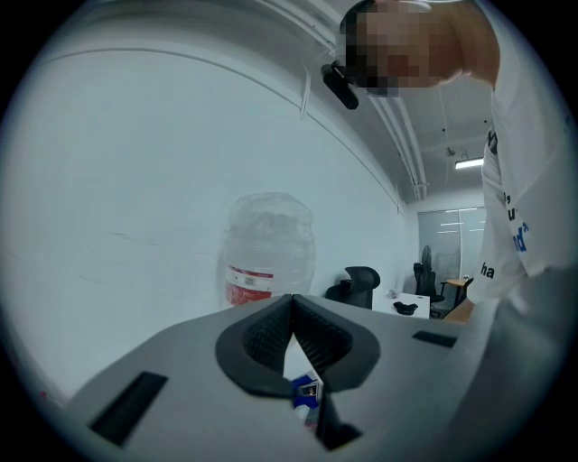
<question>Distance of the point at (320,126) from the lens?</question>
<answer>32.9 inches</answer>
<question>Is the point at (259,149) more in the foreground than the point at (240,293)? Write 1 for yes and 0 for no.</question>
<answer>0</answer>
<question>Which sits in front relative to the camera, the point at (239,253) or the point at (292,171)?</question>
<answer>The point at (239,253)</answer>
<question>which one closer to camera, the point at (272,277) or the point at (346,126)?</question>
<answer>The point at (272,277)</answer>
